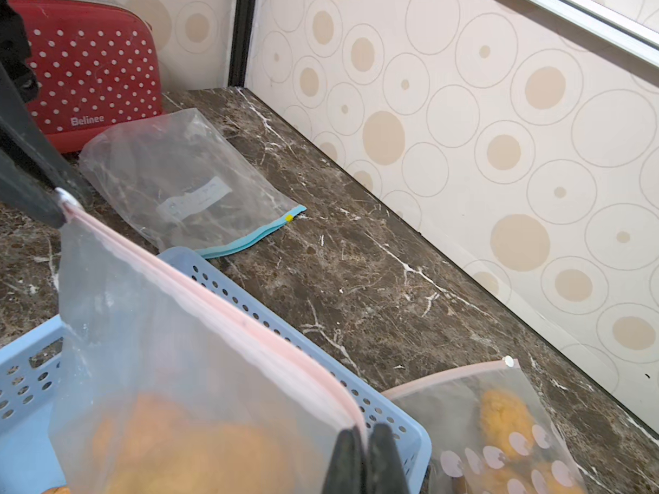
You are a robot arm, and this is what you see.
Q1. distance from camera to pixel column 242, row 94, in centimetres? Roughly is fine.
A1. 90 centimetres

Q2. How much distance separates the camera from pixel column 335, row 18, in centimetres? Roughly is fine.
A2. 73 centimetres

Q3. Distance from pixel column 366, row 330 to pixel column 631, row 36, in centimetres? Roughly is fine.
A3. 50 centimetres

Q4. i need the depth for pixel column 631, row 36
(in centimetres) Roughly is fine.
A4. 42 centimetres

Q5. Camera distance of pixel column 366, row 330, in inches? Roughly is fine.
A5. 21 inches

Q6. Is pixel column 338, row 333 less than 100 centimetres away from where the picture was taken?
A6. yep

